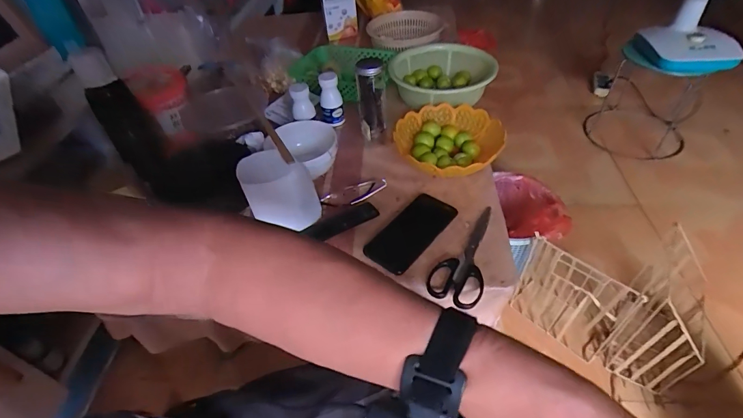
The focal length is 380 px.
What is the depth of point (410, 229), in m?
0.612
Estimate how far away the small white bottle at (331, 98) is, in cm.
81.6
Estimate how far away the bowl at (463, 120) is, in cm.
72.5
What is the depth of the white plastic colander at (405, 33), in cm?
106.6
